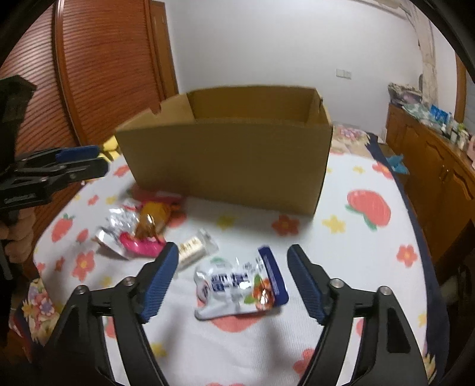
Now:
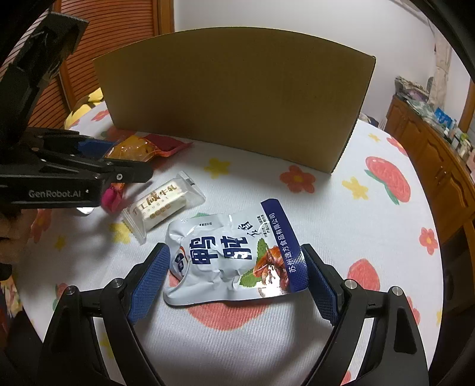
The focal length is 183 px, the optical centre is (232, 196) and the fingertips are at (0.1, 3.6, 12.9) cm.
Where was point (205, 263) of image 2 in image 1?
[221, 290]
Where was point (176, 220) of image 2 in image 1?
[200, 263]
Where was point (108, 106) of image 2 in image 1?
[130, 167]
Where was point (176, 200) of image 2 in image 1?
[198, 250]
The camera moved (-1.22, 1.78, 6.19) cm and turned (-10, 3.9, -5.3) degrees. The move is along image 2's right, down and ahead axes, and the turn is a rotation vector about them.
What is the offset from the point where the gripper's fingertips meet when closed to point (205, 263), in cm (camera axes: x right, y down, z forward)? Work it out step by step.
Same point in image 1: (221, 290)
Lens distortion: too large to triangulate
Depth by eye ≈ 9.6 cm
Right of the camera ≈ -1.5 cm
Down from the camera ≈ 3.7 cm
From the fingertips = (right, down, depth) - fingertips = (-1.5, 3.7, 9.6) - (0.1, 3.6, 12.9) = (-1.6, 0.1, -3.3) cm
Between the fingers? maybe
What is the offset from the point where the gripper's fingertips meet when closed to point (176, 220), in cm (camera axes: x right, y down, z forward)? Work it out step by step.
Same point in image 1: (200, 263)
Lens distortion: small
Corrected for the turn = (200, 263) rotated by (10, -3.9, 5.3) degrees = (184, 226)
Shift in x = 184 - 176 = 8 px, too small to triangulate
Depth by eye ≈ 12.5 cm
Right of the camera ≈ -4.0 cm
Down from the camera ≈ 1.7 cm
From the fingertips = (right, down, depth) - fingertips = (-4.0, 1.7, 12.5) - (0.1, 3.6, 12.9) = (-4.1, -1.9, -0.4) cm
Between the fingers? no
